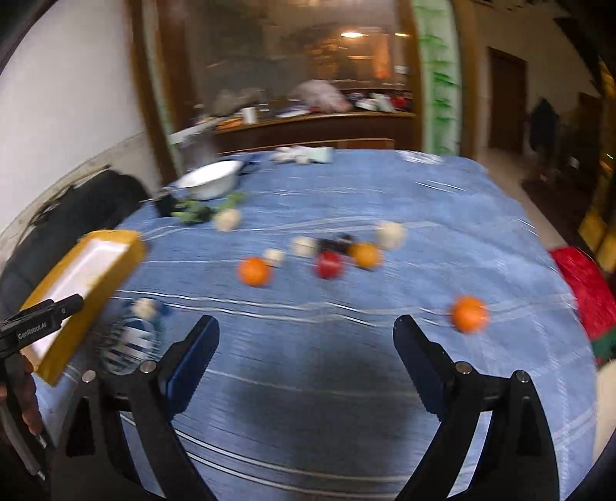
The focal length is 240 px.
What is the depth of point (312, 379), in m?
0.175
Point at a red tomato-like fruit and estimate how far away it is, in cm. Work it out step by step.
Pixel: (328, 266)
Edges: (315, 264), (343, 264)
Apparent size = 343 - 315 = 28 px
Actual size: about 3.0 cm
Depth = focal length * actual size / apparent size = 240 * 3.0 / 28 = 25.7 cm
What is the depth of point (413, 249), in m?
0.280
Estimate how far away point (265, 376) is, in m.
0.182
